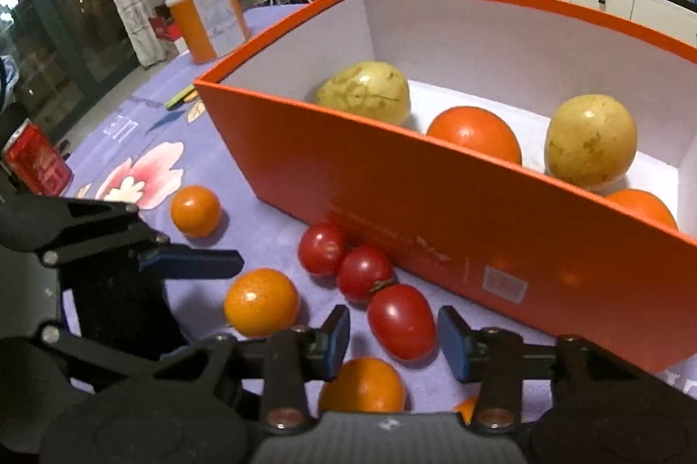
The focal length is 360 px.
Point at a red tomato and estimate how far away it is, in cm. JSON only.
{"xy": [401, 320], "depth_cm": 14.0}
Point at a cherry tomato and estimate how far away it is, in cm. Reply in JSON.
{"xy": [366, 270], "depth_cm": 18.1}
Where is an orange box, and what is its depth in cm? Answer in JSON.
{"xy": [540, 250], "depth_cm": 11.9}
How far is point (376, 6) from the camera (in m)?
0.26
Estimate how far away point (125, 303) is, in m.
0.14
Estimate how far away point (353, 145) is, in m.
0.13
